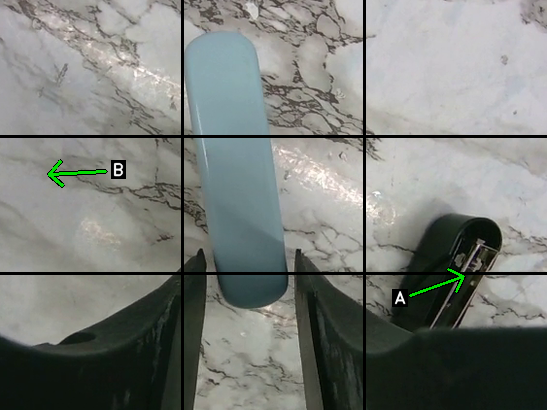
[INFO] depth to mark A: 0.18 m
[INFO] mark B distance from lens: 0.17 m
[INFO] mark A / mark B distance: 0.20 m
